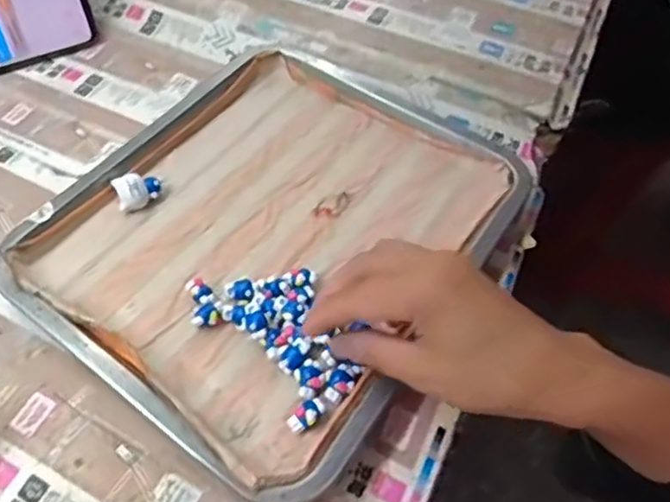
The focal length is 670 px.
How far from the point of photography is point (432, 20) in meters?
0.59

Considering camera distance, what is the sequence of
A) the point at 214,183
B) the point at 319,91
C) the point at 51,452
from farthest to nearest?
1. the point at 319,91
2. the point at 214,183
3. the point at 51,452

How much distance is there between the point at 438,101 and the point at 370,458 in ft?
0.94

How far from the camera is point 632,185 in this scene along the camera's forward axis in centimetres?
117.6

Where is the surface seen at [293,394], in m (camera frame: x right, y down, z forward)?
(-0.026, 0.083, 0.403)

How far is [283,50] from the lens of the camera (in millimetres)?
562

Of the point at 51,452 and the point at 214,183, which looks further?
the point at 214,183

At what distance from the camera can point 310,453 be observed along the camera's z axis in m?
0.38

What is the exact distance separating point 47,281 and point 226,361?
130 mm

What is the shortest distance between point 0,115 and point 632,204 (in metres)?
1.06

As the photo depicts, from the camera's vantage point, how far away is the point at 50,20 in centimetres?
54.4

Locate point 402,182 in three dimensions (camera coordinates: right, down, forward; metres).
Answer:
(0.049, -0.053, 0.505)

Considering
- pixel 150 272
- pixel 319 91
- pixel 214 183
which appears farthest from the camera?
pixel 319 91

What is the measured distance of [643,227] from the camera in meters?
1.25

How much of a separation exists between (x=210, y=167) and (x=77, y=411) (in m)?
0.20

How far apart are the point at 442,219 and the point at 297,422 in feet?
0.60

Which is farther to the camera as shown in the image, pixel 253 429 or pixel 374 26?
pixel 374 26

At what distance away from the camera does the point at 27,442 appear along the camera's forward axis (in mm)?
378

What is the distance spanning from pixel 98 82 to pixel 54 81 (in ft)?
0.13

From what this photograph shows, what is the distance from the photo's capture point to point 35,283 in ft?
1.37

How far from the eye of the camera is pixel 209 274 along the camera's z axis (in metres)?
0.45

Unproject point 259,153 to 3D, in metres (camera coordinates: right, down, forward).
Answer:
(-0.060, -0.077, 0.512)

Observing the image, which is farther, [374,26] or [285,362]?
[374,26]
